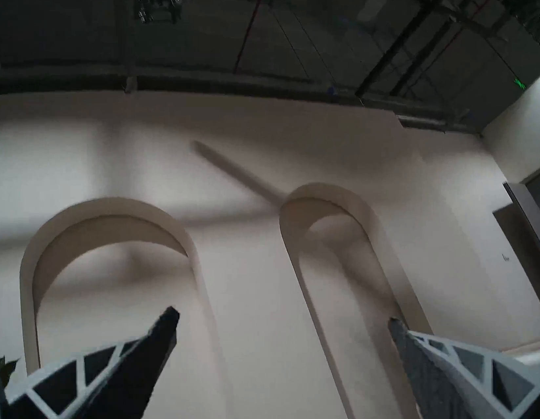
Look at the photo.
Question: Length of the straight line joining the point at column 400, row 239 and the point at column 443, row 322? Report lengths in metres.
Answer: 0.62 meters.

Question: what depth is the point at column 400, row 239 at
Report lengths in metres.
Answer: 2.15 meters.

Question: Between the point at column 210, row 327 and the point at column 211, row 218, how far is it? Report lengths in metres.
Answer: 0.57 meters.

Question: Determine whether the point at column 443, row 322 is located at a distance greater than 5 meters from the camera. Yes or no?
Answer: No.

